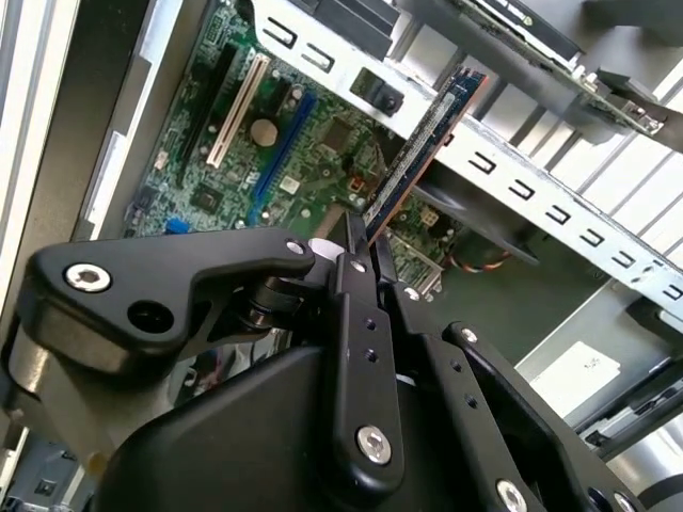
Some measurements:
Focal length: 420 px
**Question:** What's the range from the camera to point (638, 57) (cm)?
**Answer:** Point (638, 57) sits about 30.2 cm away.

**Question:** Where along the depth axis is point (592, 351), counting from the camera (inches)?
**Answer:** Its depth is about 9.6 in.

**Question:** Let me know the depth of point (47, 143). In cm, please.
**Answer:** Point (47, 143) sits about 16.5 cm away.

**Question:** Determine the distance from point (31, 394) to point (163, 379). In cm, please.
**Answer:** About 2.4 cm.

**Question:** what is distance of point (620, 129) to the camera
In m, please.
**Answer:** Looks like 0.299 m.

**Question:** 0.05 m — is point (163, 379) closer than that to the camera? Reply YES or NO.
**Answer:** NO

